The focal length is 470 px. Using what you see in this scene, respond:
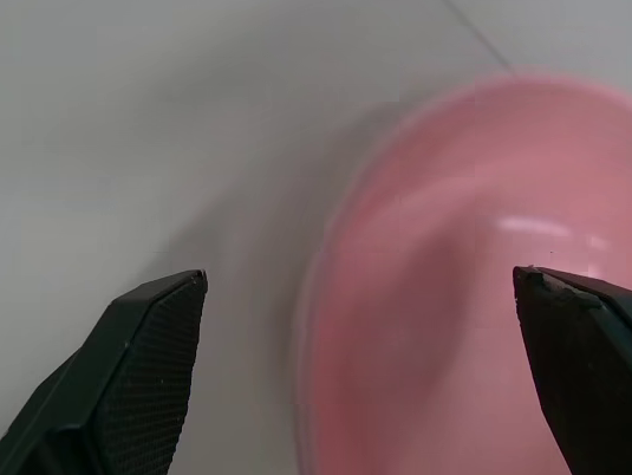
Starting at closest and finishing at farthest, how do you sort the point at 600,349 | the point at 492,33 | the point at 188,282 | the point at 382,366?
the point at 600,349
the point at 188,282
the point at 382,366
the point at 492,33

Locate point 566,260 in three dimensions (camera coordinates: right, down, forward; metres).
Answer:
(0.080, 0.007, 0.148)

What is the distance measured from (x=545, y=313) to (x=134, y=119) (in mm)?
121

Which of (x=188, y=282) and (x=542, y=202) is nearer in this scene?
(x=188, y=282)

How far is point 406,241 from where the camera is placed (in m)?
0.138

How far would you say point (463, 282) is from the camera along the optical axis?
0.452ft

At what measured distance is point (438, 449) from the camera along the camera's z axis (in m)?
0.120

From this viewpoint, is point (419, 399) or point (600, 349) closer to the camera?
point (600, 349)

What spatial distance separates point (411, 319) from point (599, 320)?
6.4cm

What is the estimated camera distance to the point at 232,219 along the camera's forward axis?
0.455ft

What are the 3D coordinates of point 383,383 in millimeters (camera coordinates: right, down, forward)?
(17, 38, 121)

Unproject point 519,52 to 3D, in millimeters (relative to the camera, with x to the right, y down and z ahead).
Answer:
(88, -80, 199)

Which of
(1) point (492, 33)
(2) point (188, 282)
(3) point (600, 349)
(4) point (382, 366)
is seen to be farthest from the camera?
(1) point (492, 33)

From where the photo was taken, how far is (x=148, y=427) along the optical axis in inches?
2.75

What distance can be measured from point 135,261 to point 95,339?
6.4cm

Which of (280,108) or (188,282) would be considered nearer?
(188,282)

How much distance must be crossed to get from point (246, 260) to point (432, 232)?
0.056 metres

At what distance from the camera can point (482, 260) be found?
141 mm

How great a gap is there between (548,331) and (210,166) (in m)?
0.102

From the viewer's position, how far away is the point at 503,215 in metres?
0.144

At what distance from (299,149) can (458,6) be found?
0.104 metres

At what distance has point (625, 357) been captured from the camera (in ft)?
0.211

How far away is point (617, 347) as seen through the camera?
0.066m
